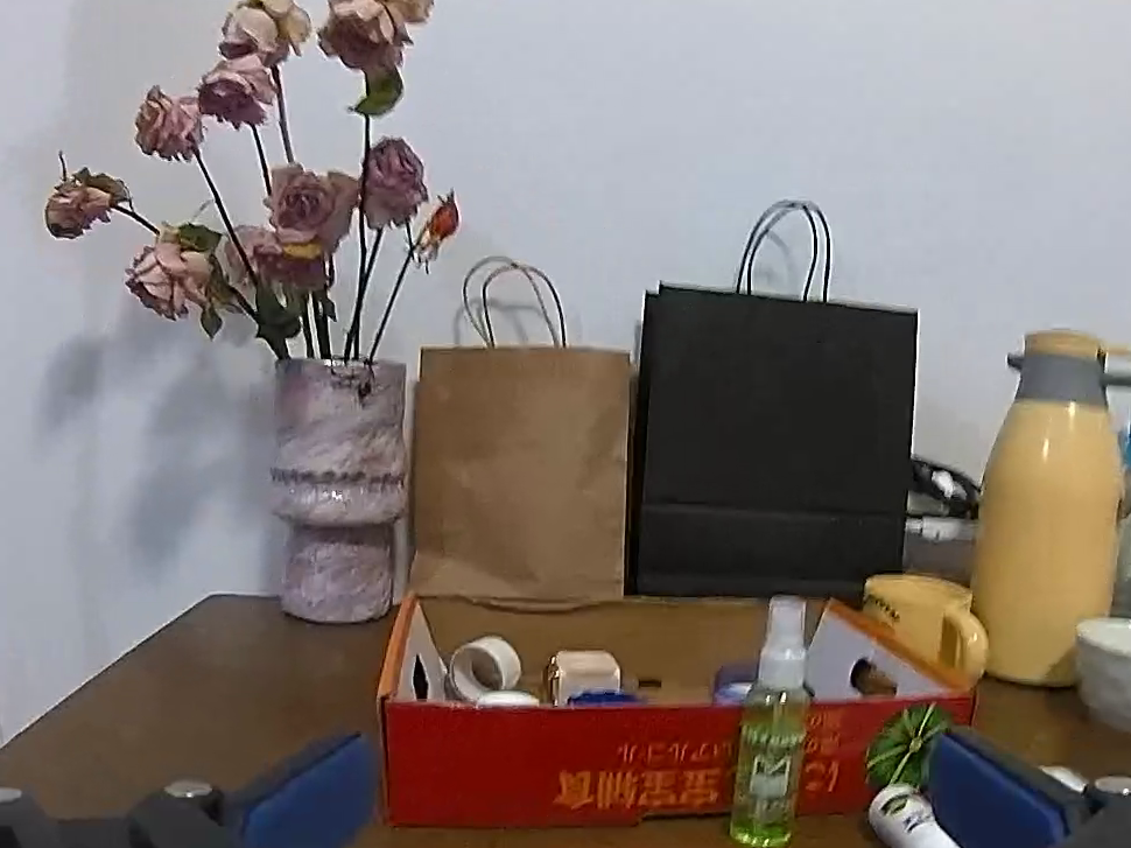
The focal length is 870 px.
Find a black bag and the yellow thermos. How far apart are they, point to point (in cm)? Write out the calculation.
Black bag: pixel (772, 444), depth ≈ 79.0 cm
Yellow thermos: pixel (1052, 514), depth ≈ 69.9 cm
Offset in the image plane ≈ 24.4 cm
Depth offset = 79.0 - 69.9 = 9.1 cm
Straight-line distance = sqrt(offset in the image plane^2 + depth offset^2) = sqrt(24.4^2 + 9.1^2) = 26.0 cm
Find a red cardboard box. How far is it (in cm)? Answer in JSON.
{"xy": [545, 777], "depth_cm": 42.4}
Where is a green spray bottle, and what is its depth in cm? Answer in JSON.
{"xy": [768, 759], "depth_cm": 41.2}
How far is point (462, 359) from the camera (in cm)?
81.8
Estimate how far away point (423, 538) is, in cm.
82.7
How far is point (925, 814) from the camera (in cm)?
40.2
